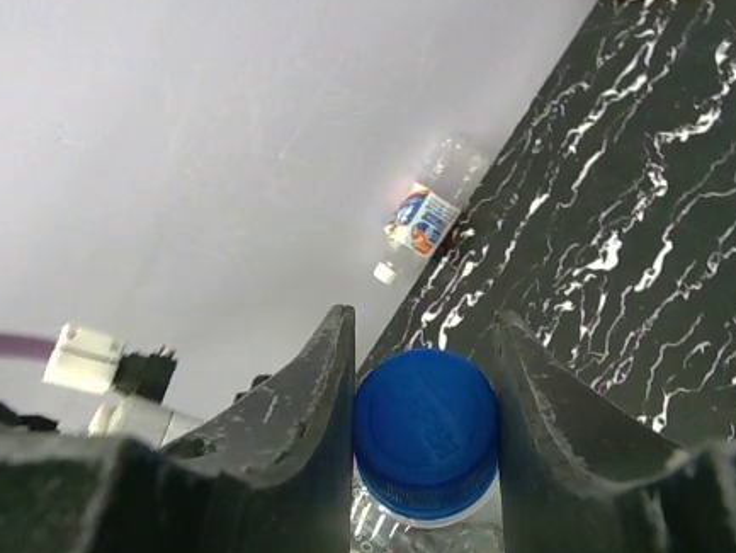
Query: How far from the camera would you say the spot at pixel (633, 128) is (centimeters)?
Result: 63.6 centimeters
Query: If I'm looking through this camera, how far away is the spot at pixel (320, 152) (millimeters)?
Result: 765 millimeters
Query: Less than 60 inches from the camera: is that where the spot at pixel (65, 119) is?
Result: Yes
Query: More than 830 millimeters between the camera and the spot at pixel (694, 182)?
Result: No
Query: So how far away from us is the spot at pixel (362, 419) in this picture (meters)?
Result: 0.125 meters
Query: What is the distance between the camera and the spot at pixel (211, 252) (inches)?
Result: 30.5 inches
